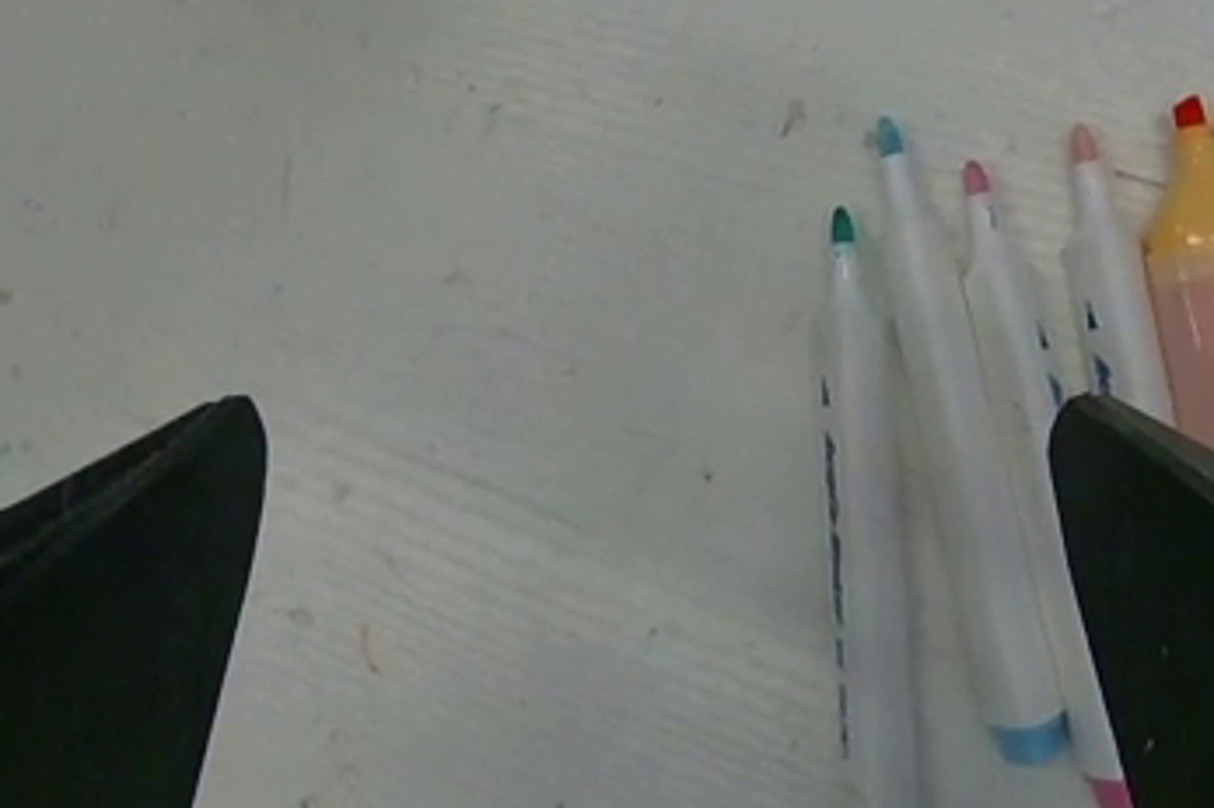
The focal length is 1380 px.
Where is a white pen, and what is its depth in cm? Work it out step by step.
Position in the image: (1009, 655)
Edges: (888, 119), (1032, 761)
Size in the image = sqrt((1032 - 888)^2 + (761 - 119)^2) = 658 px
True size: about 11.3 cm
Depth = focal length * true size / size in the image = 1380 * 11.3 / 658 = 23.7 cm
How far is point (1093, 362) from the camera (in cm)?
23.6
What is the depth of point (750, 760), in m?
0.246
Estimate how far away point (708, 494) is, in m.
0.253
